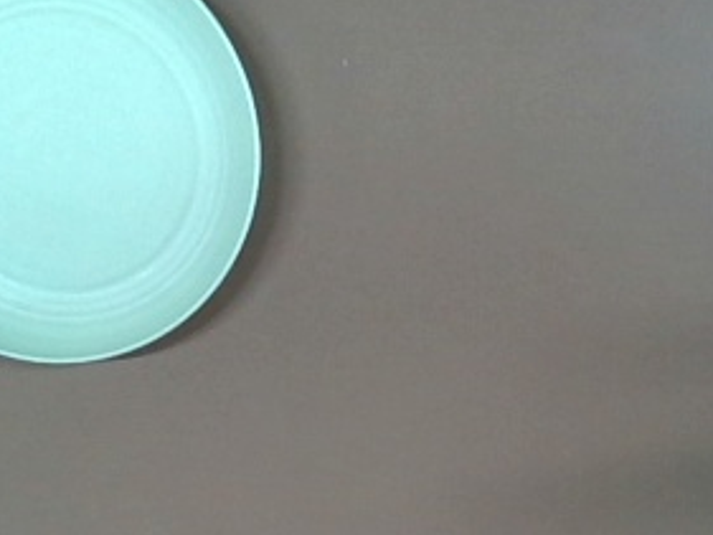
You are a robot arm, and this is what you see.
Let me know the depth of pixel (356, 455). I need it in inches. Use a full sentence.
From where the picture was taken, pixel (356, 455) is about 22.3 inches away.
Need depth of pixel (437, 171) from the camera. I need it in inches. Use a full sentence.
The depth at pixel (437, 171) is 21.7 inches.
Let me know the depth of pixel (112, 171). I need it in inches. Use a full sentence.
Pixel (112, 171) appears at a camera distance of 21.5 inches.
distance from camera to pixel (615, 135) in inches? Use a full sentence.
The z-distance from the camera to pixel (615, 135) is 21.6 inches.
